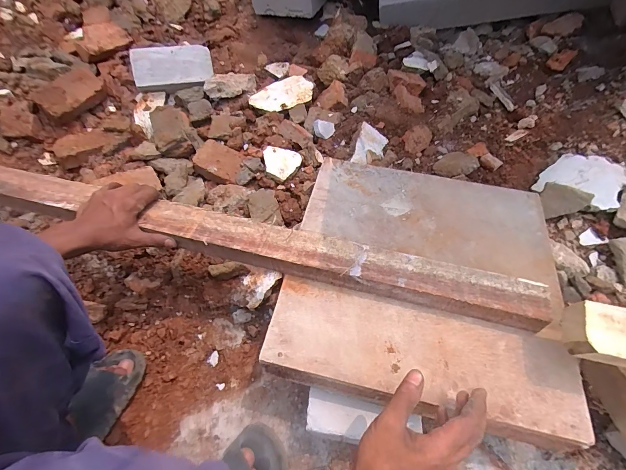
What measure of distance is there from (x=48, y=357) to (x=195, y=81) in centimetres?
79.3

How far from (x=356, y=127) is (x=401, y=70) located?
24.6 centimetres

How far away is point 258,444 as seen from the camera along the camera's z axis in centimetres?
51.0

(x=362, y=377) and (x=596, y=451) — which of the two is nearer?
(x=362, y=377)

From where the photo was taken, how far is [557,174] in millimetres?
684

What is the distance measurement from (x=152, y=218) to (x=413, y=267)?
411 millimetres

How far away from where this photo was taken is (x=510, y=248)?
52.7 centimetres

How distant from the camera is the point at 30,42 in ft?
3.29

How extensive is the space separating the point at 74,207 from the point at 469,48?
1.06 m

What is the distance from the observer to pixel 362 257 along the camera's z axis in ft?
1.55

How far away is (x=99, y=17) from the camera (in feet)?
3.58

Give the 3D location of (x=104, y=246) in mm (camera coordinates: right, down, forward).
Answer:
(-314, 18, 493)

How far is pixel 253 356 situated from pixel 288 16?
992 millimetres

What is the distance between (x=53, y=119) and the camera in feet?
2.88

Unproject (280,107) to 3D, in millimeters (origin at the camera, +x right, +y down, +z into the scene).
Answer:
(-83, -328, 845)

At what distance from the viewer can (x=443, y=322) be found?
45.8cm

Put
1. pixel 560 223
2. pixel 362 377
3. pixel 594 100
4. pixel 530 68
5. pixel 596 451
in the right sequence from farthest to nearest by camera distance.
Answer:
1. pixel 530 68
2. pixel 594 100
3. pixel 560 223
4. pixel 596 451
5. pixel 362 377

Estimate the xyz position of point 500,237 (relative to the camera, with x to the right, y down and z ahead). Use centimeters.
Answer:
(31.0, 0.5, 54.0)

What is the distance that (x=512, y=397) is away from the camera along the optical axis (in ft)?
1.31

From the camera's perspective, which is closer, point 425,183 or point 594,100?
point 425,183

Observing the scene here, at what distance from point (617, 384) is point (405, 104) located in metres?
0.68

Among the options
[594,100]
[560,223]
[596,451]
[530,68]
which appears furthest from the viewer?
[530,68]
